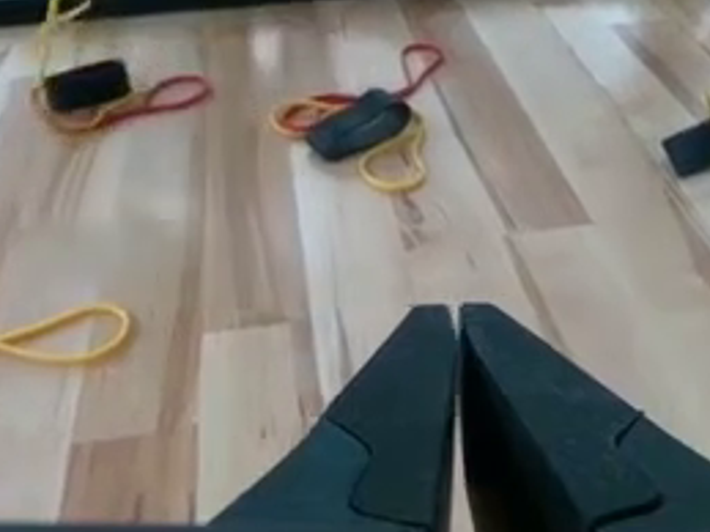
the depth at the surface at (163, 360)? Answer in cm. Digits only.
34.5
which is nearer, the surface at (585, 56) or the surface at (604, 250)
surface at (604, 250)
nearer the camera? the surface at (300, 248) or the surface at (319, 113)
surface at (300, 248)
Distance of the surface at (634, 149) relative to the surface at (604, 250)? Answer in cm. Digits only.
9.2
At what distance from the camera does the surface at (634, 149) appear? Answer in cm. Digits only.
45.1
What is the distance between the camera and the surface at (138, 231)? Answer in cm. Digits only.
41.4
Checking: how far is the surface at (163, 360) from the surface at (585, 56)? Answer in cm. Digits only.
33.5
